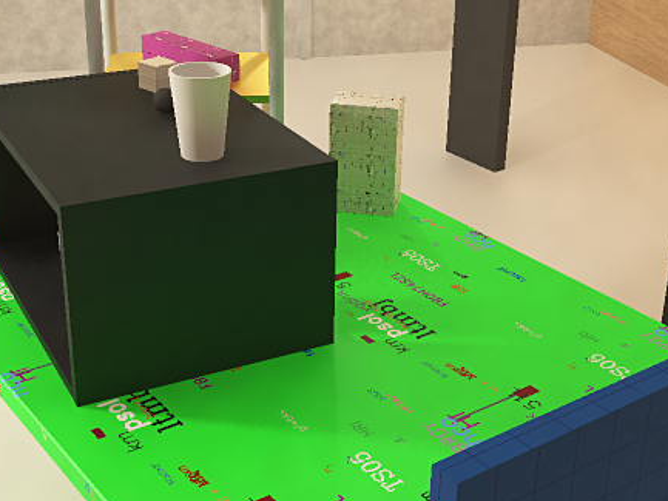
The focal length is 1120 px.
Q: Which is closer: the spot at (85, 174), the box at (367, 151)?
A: spot at (85, 174)
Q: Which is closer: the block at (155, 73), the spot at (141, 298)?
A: spot at (141, 298)
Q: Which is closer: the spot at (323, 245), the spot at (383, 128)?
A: spot at (323, 245)
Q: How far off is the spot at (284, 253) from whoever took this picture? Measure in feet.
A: 4.1
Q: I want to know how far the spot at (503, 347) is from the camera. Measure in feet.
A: 4.3
